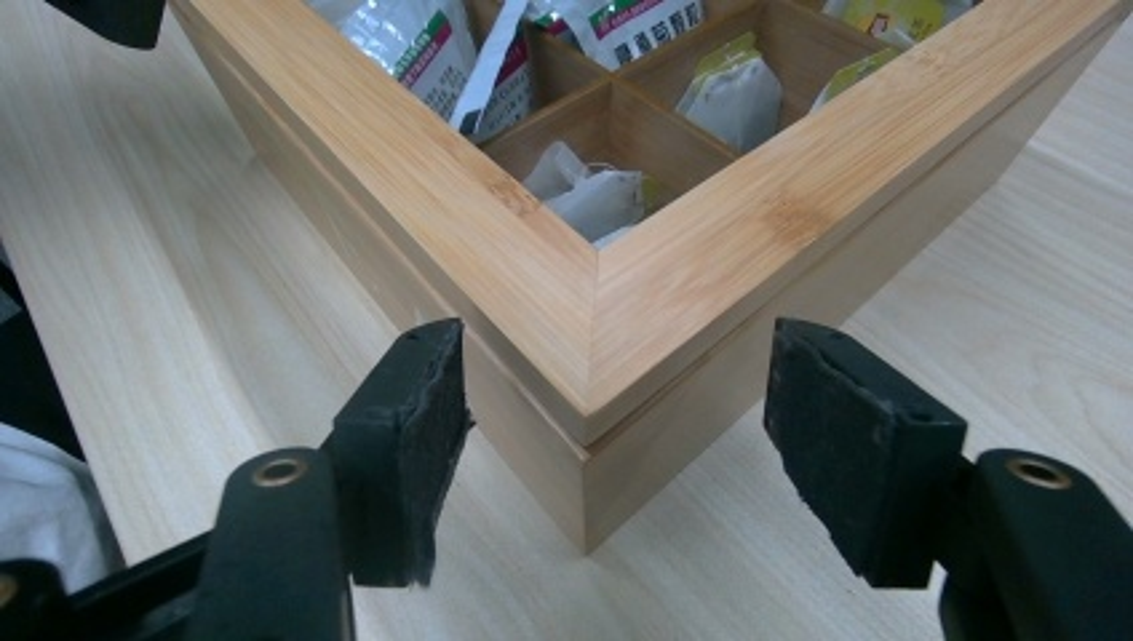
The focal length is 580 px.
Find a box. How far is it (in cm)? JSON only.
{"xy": [618, 332], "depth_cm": 9.5}
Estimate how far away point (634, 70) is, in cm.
16.7
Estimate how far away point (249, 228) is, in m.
0.238
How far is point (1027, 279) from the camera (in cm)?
21.2
